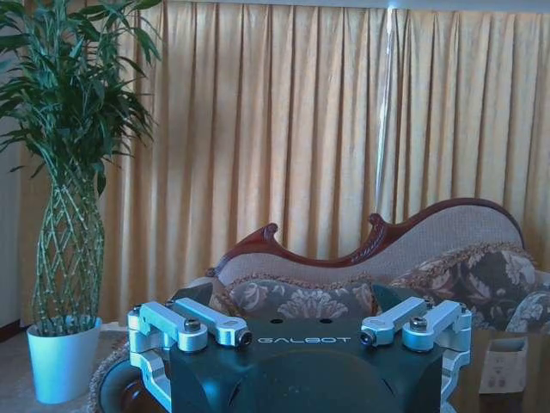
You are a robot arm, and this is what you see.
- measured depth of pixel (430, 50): 2.3 meters.
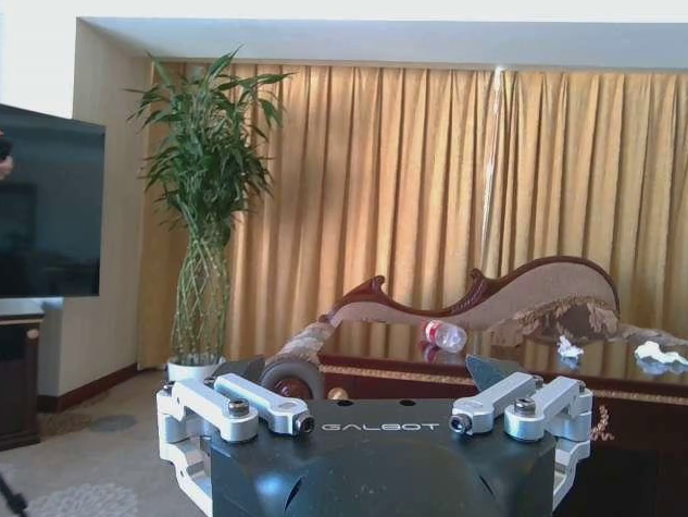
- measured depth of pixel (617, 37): 2.3 meters.
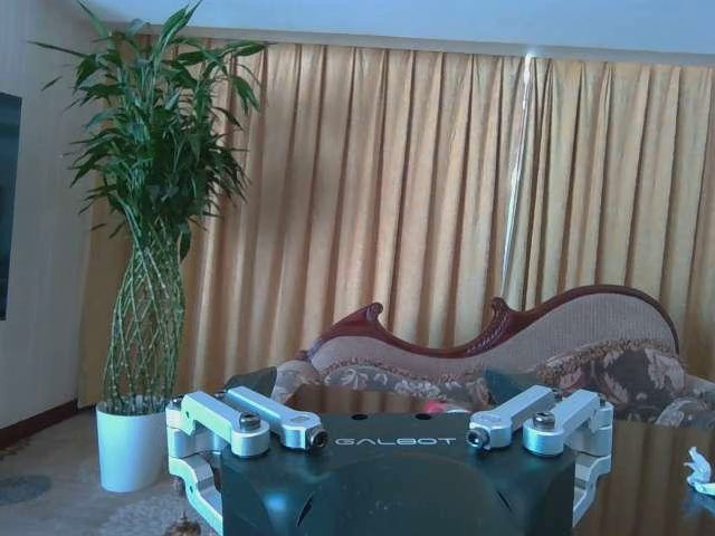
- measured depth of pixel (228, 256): 2.6 meters.
